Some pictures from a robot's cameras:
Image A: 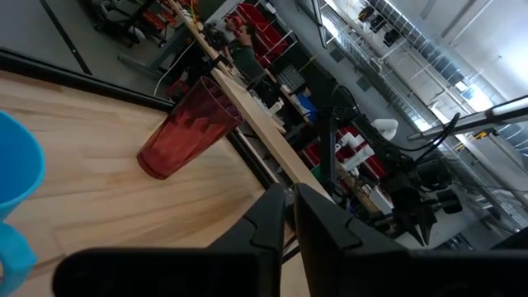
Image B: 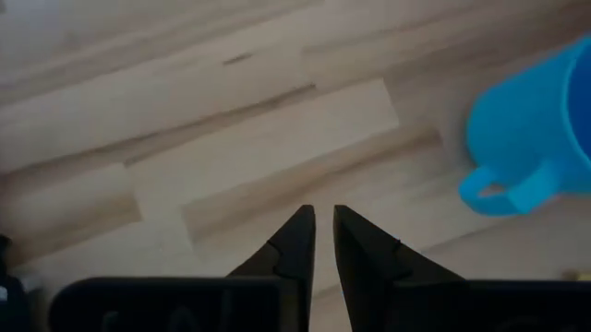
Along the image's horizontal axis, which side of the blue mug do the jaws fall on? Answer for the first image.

Right

